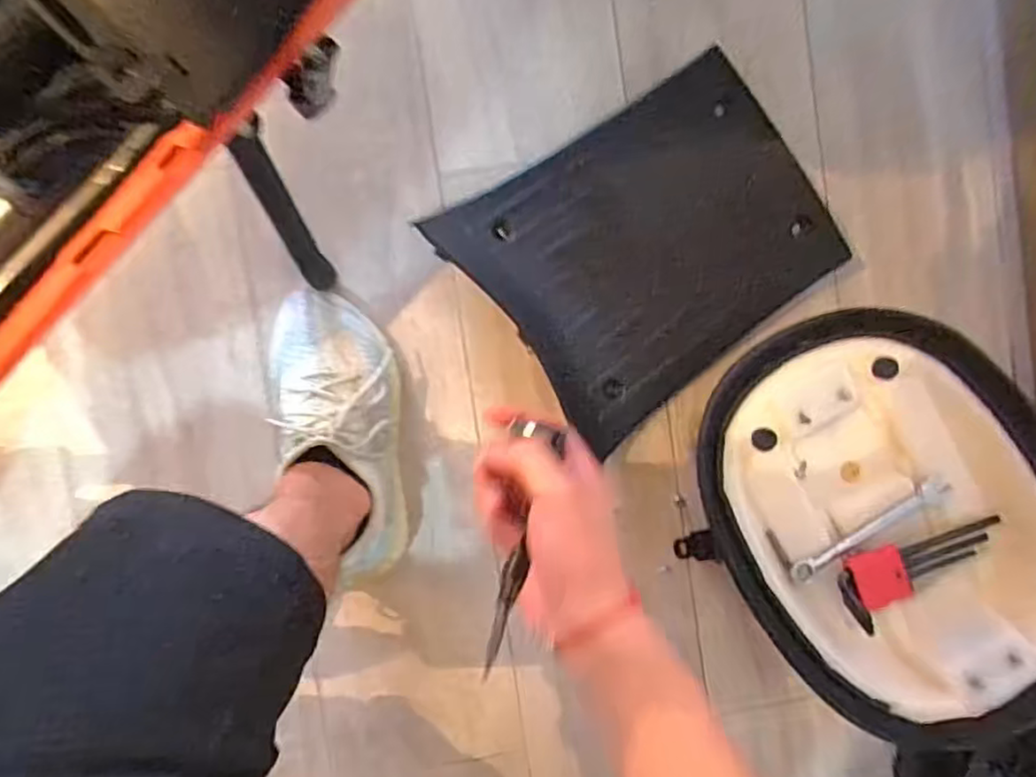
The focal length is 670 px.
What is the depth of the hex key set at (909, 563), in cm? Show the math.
Edge pixels: (858, 623), (999, 514)
True size ≈ 16.7 cm
Size in the image = √((999 - 858)² + (623 - 514)²) = 178 px
Distance = focal length × true size / size in the image = 670 × 16.7 / 178 = 62.9 cm
